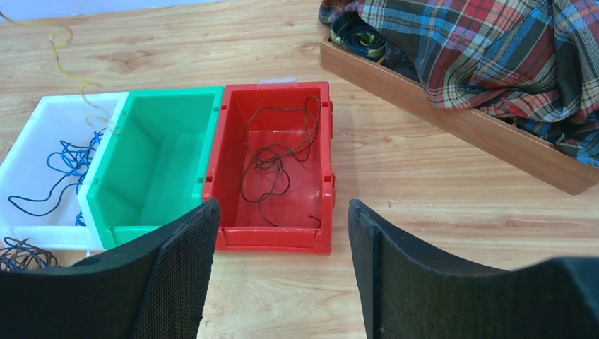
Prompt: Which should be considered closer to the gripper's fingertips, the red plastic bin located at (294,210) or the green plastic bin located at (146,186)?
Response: The red plastic bin.

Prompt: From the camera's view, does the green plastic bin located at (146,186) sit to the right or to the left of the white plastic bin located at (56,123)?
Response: Right.

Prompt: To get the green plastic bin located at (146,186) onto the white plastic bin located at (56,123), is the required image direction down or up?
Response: Up.

